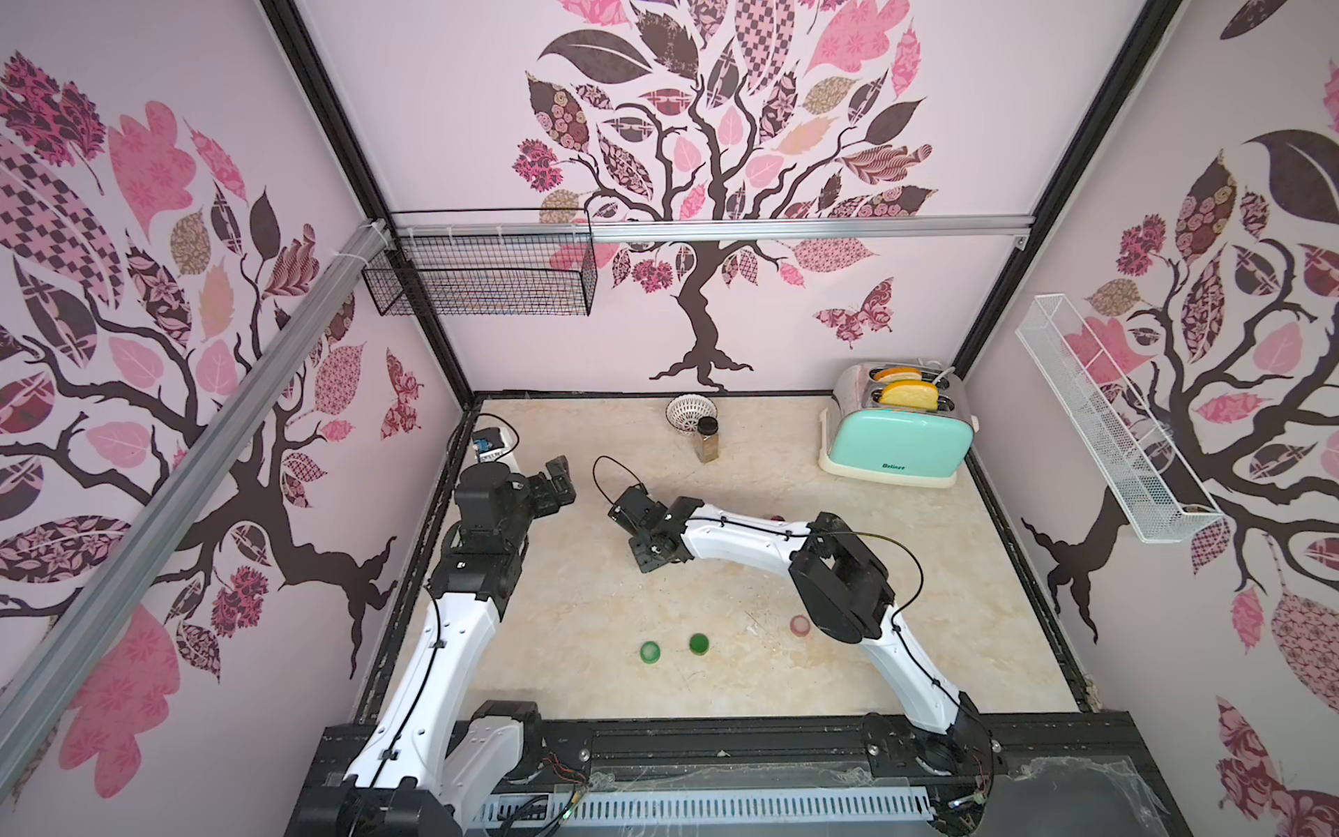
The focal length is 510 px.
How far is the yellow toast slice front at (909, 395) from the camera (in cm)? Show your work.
Physical size ≈ 10.7 cm
Edge pixels: (879, 395), (939, 395)
Apparent size = 939 − 879 = 60 px
Depth = focal length × physical size ÷ apparent size = 510 × 10.7 ÷ 60 = 91.0 cm
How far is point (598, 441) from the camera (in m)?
1.158
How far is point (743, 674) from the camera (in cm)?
83.1
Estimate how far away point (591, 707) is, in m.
0.805
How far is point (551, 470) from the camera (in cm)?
71.8
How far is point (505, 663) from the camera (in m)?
0.838
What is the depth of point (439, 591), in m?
0.531
